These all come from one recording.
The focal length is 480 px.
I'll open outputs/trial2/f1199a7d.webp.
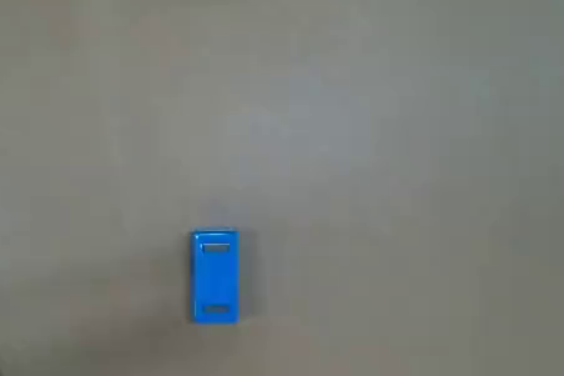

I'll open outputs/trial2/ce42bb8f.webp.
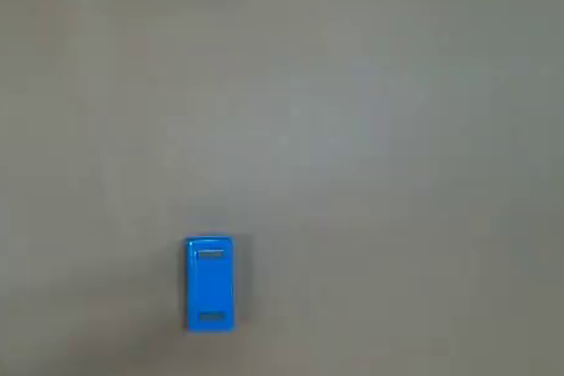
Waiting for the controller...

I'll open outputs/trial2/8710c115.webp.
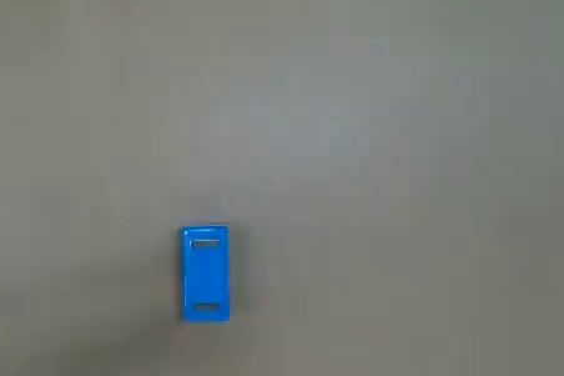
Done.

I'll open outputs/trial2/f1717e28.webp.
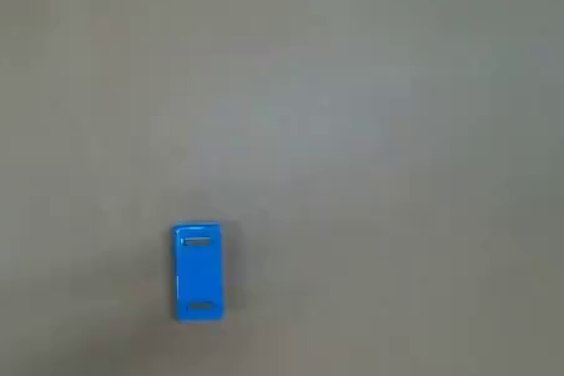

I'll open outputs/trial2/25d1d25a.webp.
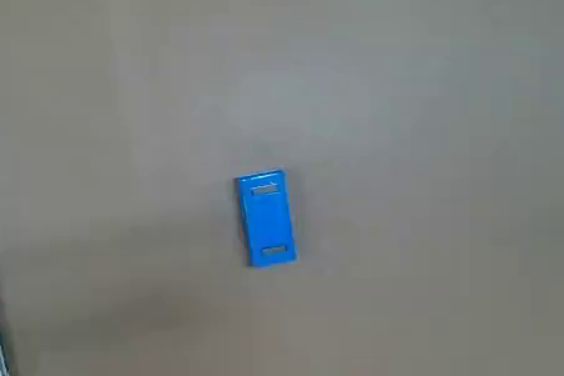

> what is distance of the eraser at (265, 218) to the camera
22.2 inches
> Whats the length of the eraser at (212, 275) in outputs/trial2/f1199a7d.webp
4.3 inches
